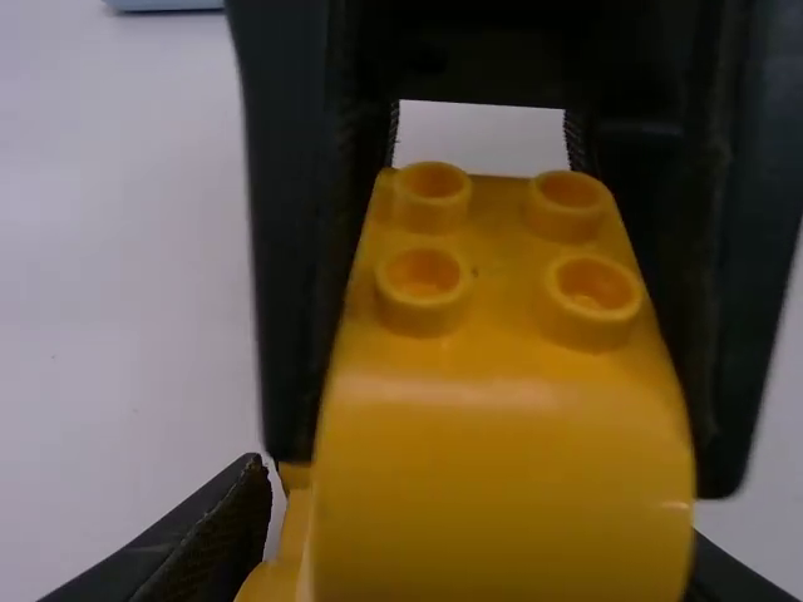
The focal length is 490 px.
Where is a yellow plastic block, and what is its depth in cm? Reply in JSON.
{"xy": [503, 450], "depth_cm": 4.1}
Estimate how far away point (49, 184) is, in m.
0.20
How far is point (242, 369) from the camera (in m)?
0.13
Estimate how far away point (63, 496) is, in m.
0.11
